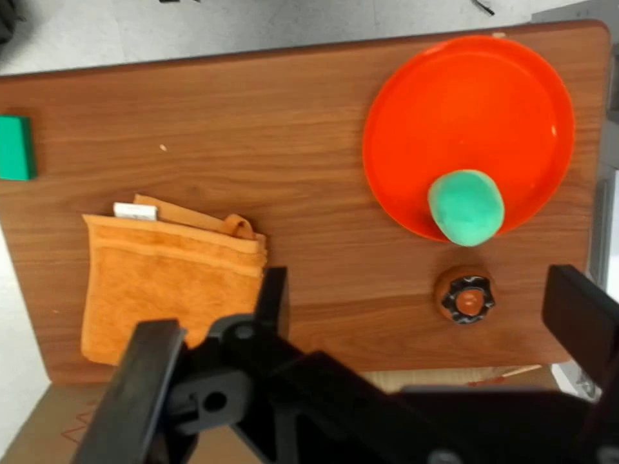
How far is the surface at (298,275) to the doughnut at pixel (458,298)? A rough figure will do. 166 millimeters.
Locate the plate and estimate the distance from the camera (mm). (470,104), 423 millimeters
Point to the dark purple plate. No dark purple plate in view.
